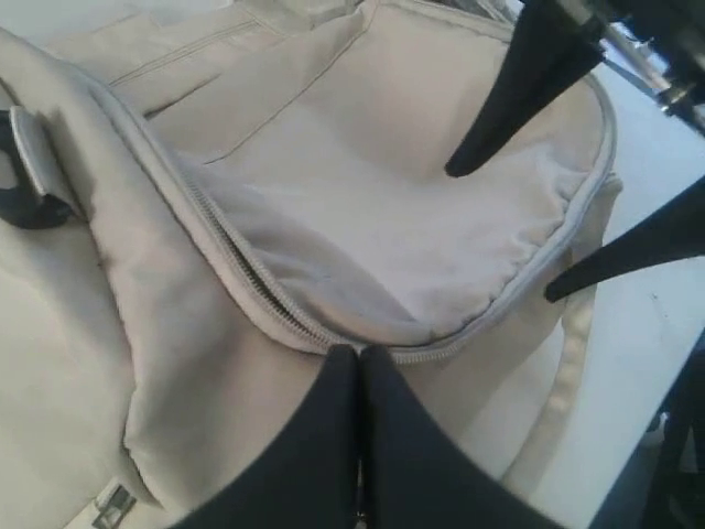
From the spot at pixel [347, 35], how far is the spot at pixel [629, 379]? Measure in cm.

33.9 centimetres

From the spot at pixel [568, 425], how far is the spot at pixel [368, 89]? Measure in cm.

27.8 centimetres

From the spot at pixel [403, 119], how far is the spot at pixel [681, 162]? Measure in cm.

39.9 centimetres

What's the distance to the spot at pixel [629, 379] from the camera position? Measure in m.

0.413 metres

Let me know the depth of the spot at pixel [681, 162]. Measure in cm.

61.1 centimetres

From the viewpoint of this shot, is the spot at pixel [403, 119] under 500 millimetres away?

Yes

